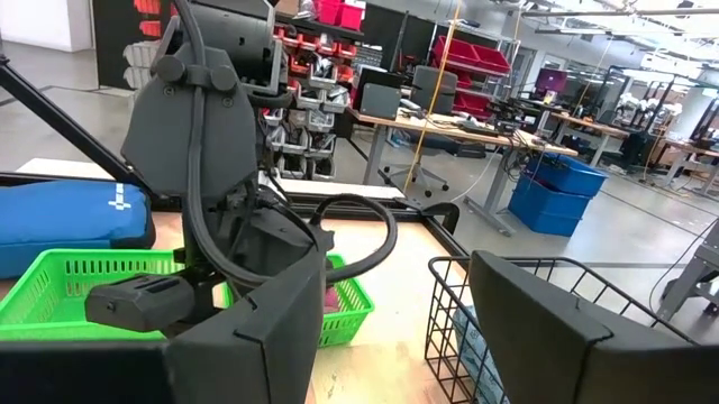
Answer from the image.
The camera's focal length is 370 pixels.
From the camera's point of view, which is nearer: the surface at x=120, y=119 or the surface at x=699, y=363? the surface at x=699, y=363
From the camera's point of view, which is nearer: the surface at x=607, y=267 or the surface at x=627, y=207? the surface at x=607, y=267
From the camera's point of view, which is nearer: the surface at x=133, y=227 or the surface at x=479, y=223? the surface at x=133, y=227
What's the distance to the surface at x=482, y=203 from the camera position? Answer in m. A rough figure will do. 3.4m
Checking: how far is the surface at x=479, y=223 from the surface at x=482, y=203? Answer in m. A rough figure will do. 0.4m
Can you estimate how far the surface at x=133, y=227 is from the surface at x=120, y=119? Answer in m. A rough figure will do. 3.2m
